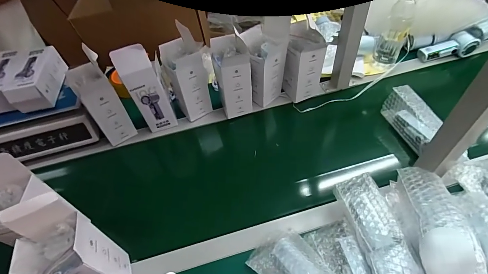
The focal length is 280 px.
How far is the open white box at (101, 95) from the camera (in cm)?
65.5
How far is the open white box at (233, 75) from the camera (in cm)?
69.0
